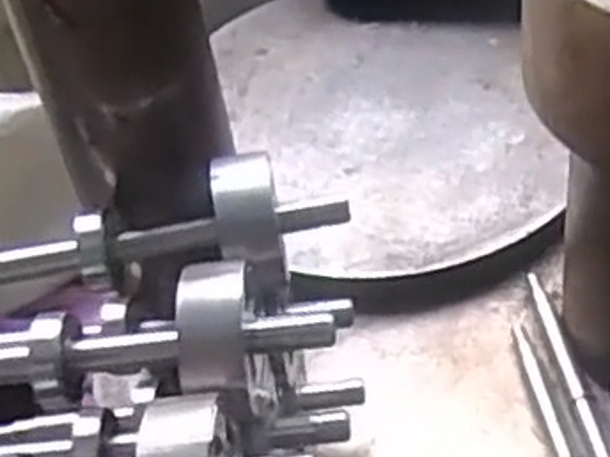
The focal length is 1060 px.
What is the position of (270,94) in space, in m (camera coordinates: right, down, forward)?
(-0.020, -0.080, 0.629)

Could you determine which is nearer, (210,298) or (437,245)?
(210,298)

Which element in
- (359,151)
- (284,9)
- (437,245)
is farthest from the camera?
(284,9)

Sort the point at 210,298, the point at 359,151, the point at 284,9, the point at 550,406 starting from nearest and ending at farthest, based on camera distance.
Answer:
the point at 210,298 < the point at 550,406 < the point at 359,151 < the point at 284,9

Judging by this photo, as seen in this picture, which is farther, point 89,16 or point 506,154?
point 506,154

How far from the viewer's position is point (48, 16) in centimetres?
34.5

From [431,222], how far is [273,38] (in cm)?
19.3

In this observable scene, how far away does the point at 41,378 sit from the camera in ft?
1.163

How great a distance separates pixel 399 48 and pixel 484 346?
8.81 inches

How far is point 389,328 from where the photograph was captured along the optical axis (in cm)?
52.2

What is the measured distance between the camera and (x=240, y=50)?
0.662m

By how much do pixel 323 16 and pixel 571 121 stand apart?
339 mm

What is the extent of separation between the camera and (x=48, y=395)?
35.9cm

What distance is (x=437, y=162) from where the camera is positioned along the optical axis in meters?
0.572

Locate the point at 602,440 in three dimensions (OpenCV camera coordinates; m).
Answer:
(0.128, 0.091, 0.452)

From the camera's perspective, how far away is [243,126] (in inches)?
23.92

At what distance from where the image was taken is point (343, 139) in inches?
23.43

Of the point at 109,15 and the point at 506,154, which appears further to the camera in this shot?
the point at 506,154

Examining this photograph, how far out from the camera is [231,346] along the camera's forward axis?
33.9cm

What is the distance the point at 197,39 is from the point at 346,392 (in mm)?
170

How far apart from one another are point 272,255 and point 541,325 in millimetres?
178

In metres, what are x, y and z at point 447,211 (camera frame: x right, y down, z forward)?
(0.074, -0.009, 0.545)

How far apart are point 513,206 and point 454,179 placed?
0.119 feet
